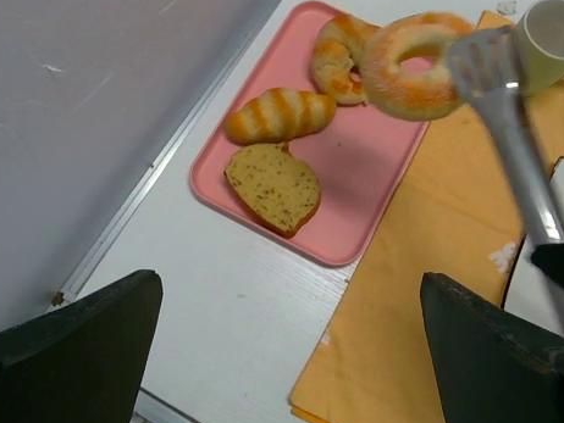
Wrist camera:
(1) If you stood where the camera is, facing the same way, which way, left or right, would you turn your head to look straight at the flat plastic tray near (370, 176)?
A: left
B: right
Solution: B
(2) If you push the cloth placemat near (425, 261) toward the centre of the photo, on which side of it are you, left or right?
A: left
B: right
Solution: B
